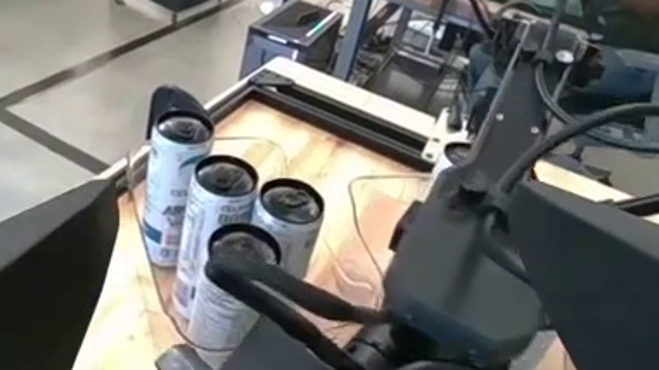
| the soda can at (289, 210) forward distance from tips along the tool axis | 29.1 centimeters |
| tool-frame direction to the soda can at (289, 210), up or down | down |
